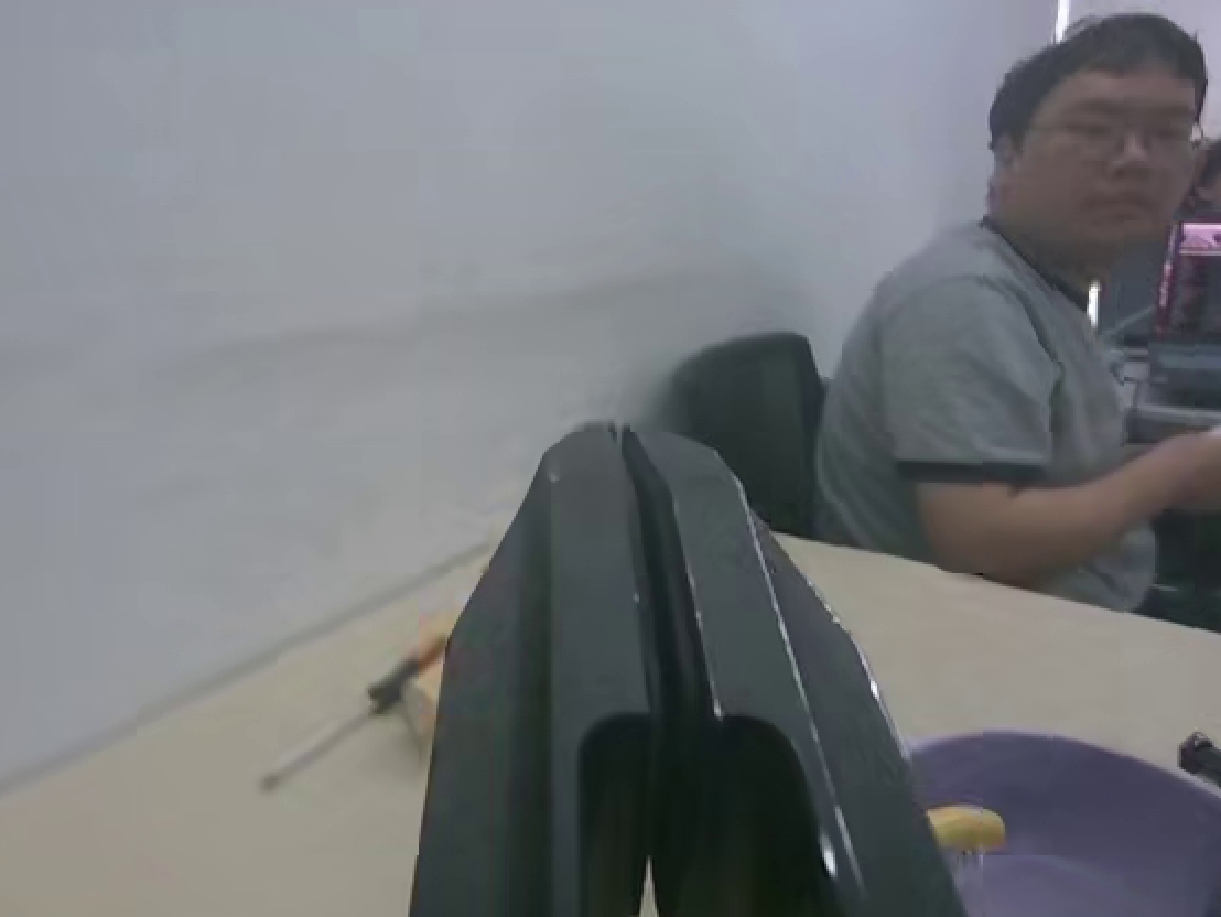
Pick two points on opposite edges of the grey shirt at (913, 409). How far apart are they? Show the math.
Real size ≈ 32.0 cm
Opposite edges: (818, 458), (1087, 322)
Size in the image = √((1087 - 818)² + (458 - 322)²) = 301 px
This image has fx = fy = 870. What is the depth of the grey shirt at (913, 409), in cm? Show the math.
Depth = focal length · real size / size in the image = 870 · 32.0 / 301 = 92.5 cm
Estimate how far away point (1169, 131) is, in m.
0.868
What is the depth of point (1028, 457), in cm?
85.2
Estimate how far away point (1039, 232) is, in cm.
93.5
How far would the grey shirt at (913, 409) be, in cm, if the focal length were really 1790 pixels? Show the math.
Depth = focal length · real size / size in the image = 1790 · 32.0 / 301 = 190.3 cm
